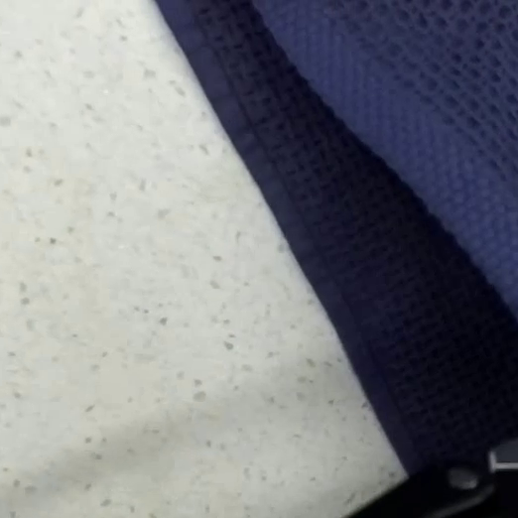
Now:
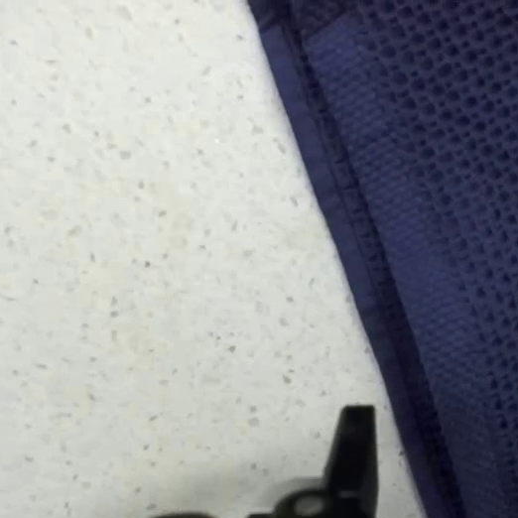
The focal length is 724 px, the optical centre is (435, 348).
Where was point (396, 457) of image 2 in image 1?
[360, 411]
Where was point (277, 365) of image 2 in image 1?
[215, 332]
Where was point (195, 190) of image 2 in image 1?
[92, 150]
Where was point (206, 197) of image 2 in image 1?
[105, 158]
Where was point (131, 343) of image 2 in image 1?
[51, 331]
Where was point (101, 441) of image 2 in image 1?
[38, 440]
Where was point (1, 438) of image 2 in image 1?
out of view
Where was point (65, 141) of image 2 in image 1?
out of view
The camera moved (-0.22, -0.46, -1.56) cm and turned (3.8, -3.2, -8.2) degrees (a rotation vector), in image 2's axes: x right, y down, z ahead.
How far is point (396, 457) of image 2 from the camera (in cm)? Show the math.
Match in image 1: (360, 411)
Lens distortion: small
Without the rotation = (360, 411) rotated by (-3.8, 3.2, 8.2) degrees = (388, 451)
Parallax in x = 388 − 396 = -8 px, too small to triangulate
Depth by eye ≈ 25.5 cm
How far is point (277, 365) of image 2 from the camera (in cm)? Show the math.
Match in image 1: (215, 332)
Lens distortion: small
Without the rotation = (215, 332) rotated by (-3.8, 3.2, 8.2) degrees = (260, 352)
Parallax in x = 260 − 277 = -17 px
Pixels from centre = 260 − 435 = -175 px
Depth = (focal length × move right − pixels from centre × move ahead) ÷ parallax = (724 × (-0.22) − (-175) × (-1.56)) ÷ (-17) = (-159.28 − 273) ÷ (-17) = -432.28 ÷ (-17) = 25.4 cm
